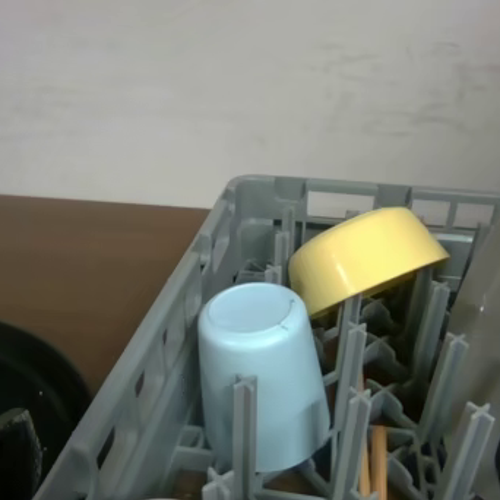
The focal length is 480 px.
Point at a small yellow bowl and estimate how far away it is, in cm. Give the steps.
Location: (379, 246)
Edges: (345, 222), (379, 290)
Apparent span = √((379 - 345)² + (290 - 222)²) = 76 px
Physical span ≈ 5.2 cm
Distance from the camera = focal length · physical span / apparent span = 480 · 5.2 / 76 = 32.8 cm
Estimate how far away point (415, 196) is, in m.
0.44
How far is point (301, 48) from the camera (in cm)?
54.0
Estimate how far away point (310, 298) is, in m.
0.32
